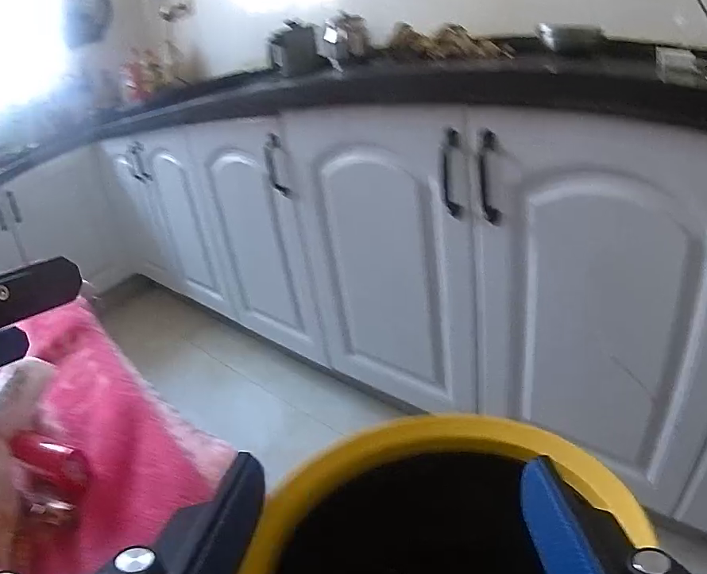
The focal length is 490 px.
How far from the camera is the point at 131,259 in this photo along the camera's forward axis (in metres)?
1.902

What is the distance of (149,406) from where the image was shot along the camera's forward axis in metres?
0.370

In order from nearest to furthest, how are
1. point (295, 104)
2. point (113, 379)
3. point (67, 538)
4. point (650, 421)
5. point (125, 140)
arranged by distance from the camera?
point (67, 538)
point (113, 379)
point (650, 421)
point (295, 104)
point (125, 140)

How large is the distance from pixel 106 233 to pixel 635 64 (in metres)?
1.864

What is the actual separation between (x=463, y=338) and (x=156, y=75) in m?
1.893

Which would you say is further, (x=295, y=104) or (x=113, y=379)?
(x=295, y=104)

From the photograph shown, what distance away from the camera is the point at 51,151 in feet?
5.143

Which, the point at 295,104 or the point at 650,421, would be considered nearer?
the point at 650,421

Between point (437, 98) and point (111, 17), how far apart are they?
2.232m

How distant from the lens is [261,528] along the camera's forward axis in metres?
0.301

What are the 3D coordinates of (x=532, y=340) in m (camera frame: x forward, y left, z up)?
(0.687, -0.266, -0.077)

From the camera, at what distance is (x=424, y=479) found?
1.214 feet

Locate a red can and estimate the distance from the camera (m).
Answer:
(52, 460), 0.275 m

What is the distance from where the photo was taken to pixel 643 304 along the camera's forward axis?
0.527 m

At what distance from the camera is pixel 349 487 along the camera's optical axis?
35.0 cm

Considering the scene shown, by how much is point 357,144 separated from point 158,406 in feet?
1.737

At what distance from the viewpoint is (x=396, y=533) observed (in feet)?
1.289

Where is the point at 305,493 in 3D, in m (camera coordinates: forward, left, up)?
(0.331, 0.037, -0.149)
